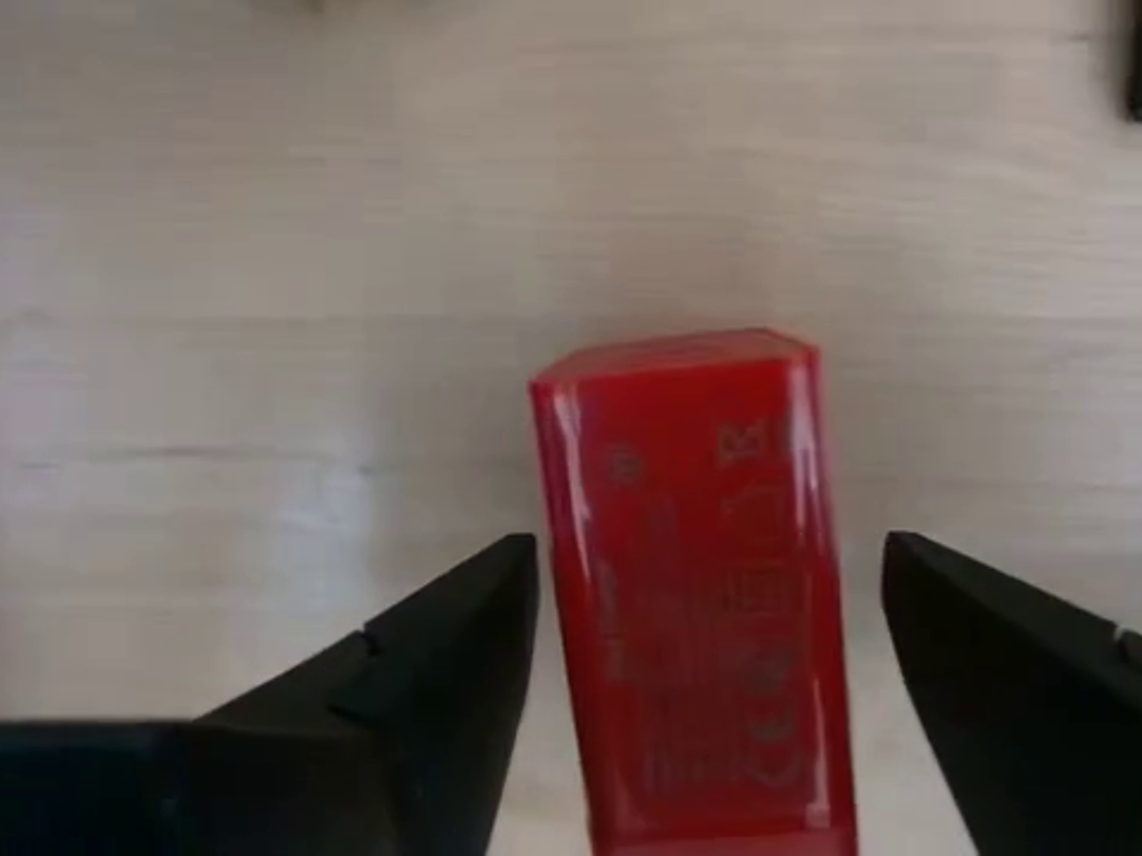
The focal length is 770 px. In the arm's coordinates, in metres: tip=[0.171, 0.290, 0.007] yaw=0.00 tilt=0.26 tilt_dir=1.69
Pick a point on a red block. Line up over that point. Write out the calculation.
Red block: pixel (695, 583)
Going straight down, the gripper lands at: (708, 565)
Error right in the image ≈ -0.004 m
Error up in the image ≈ 0.009 m (measured in the arm's xy plane; from this camera angle, the point appears below the landing spot)
Image right, in the arm's axes = (cos(yaw), sin(yaw)) = (cos(0.00), sin(0.00)) = (1.000, 0.000)
Image up, in the arm's axes = (-sin(yaw), cos(yaw)) = (0.000, 1.000)
Move = error right × image right + error up × image up = -0.004 × (1.000, 0.000) + 0.009 × (0.000, 1.000) = (-0.004, 0.009) m
New position = tip + move = (0.171, 0.290) + (-0.004, 0.009) = (0.167, 0.299) m
Distance to move = √((-0.004)² + 0.009²) = 0.010 m
Lined up to begin with (within 0.02 m)? 0.010 < 0.02, so yes
